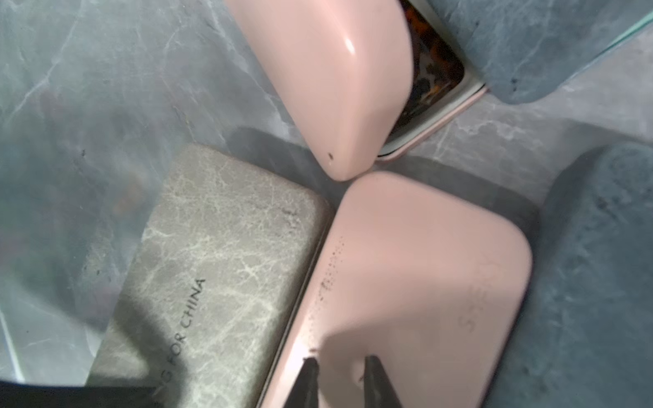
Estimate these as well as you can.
1. The spot at 335,124 is how far from the camera? Roughly is fine. Reply in plain English.
That's 8 cm.
2. How far into the scene is the open pink case at 323,59, counting from the camera? Roughly is fine. Reply in plain English.
The depth is 7 cm.
3. Camera distance of the spot at 541,273? Roughly is fine. Reply in plain English.
Close to 9 cm.
4. ok so the spot at 334,79 and the spot at 266,98, which one is further away from the camera in this shot
Reply in plain English.
The spot at 266,98 lies farther out.
5. Find the depth of the spot at 83,319. Roughly is fine. Reply in plain English.
Approximately 16 cm.
6. How far off is the open pink case at 323,59 from the spot at 83,319? Roughly is fine. Reply in plain English.
About 19 cm apart.
7. How far off is the spot at 257,69 from whoever took this picture? Roughly is fine. Reply in plain English.
Roughly 15 cm from the viewpoint.
